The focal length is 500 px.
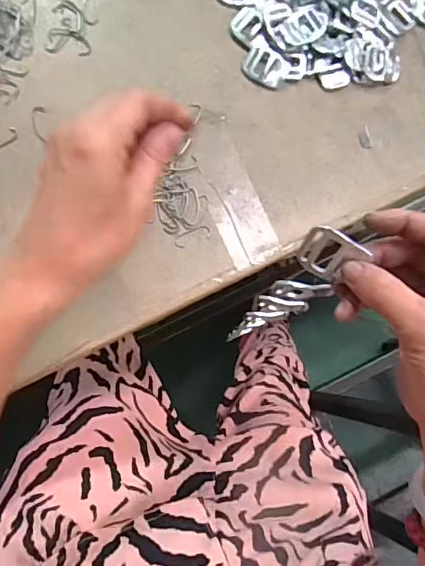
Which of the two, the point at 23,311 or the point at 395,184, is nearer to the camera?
the point at 23,311

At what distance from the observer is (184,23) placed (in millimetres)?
459

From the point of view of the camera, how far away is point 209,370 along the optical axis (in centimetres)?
114.4

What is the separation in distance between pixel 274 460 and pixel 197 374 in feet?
1.987

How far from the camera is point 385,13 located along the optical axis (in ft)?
1.550

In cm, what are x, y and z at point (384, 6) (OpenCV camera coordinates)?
(16.0, -25.7, 47.8)

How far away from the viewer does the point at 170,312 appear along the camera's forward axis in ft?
1.354

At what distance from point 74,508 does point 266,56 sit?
0.439 m

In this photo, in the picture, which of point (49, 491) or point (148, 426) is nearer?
point (49, 491)

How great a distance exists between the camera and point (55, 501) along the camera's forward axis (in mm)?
438

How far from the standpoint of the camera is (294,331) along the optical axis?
107.9 cm

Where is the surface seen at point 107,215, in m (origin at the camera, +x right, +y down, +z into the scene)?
(-0.054, -0.034, 0.254)

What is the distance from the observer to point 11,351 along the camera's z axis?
0.837 feet

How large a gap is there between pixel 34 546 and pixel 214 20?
486 mm

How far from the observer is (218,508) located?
41.5 centimetres

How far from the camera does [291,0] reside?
46.8 cm

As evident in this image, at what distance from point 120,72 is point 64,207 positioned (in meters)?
0.247

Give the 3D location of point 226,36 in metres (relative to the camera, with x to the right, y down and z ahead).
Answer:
(0.013, -0.222, 0.461)

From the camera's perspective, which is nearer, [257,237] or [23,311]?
[23,311]

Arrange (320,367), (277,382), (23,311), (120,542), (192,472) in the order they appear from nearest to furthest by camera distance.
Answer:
(23,311)
(120,542)
(192,472)
(277,382)
(320,367)

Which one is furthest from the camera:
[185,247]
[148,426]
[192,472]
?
[148,426]

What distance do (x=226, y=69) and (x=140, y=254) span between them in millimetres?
187

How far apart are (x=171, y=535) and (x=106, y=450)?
0.153m
